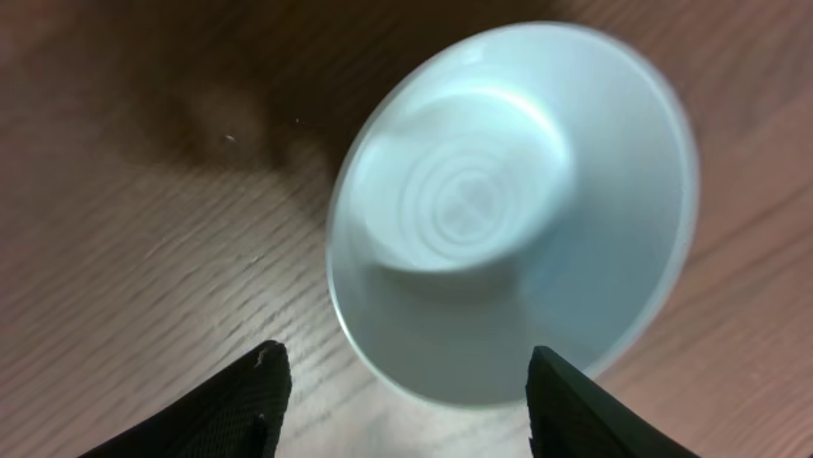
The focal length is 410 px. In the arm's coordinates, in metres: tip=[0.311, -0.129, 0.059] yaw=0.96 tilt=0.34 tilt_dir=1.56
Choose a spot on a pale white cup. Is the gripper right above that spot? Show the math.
Pale white cup: at (515, 202)
Going straight down, the gripper lands at: (358, 289)
Gap right in the picture: about 0.065 m
Gap up in the picture: about 0.027 m
Picture right, in the arm's axes = (cos(yaw), sin(yaw)) = (cos(0.96), sin(0.96)) = (0.574, 0.819)
Picture up, in the arm's axes = (-sin(yaw), cos(yaw)) = (-0.819, 0.574)
Move = gap right * picture right + gap up * picture up = 0.065 * (0.574, 0.819) + 0.027 * (-0.819, 0.574) = (0.015, 0.069) m
Target = tip + move = (0.311, -0.129) + (0.015, 0.069) = (0.326, -0.060) m
Length of the move = sqrt(0.015^2 + 0.069^2) = 0.071 m
Lined up (within 0.02 m)? 0.071 >= 0.02, so no
